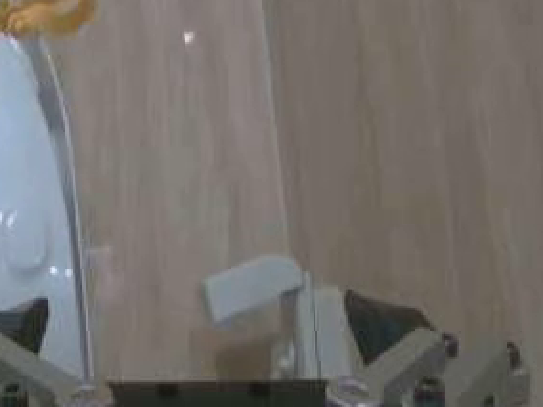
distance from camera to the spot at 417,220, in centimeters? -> Approx. 44.3 centimeters
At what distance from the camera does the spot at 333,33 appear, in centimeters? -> Approx. 57.1 centimeters
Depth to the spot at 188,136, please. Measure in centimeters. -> Approx. 73.1 centimeters
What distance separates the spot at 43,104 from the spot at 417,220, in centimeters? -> Approx. 29.6 centimeters
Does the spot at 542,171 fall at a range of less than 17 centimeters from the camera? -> No
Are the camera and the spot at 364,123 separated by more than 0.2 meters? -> Yes
